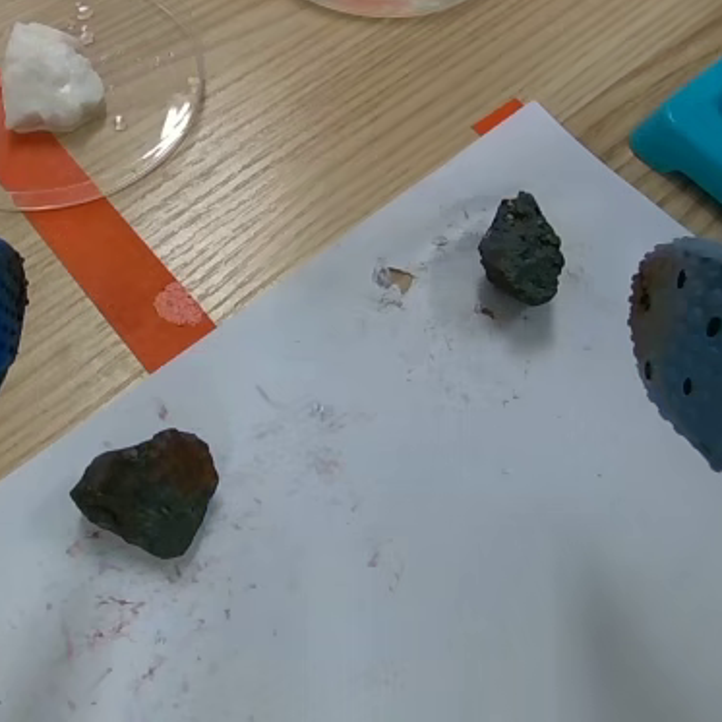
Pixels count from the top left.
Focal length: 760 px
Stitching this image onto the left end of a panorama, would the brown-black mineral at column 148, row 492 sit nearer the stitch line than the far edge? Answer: No.
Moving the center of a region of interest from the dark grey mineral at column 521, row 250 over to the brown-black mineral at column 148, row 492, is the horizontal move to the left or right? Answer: Left.
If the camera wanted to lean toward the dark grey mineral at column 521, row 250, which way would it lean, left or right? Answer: Right.
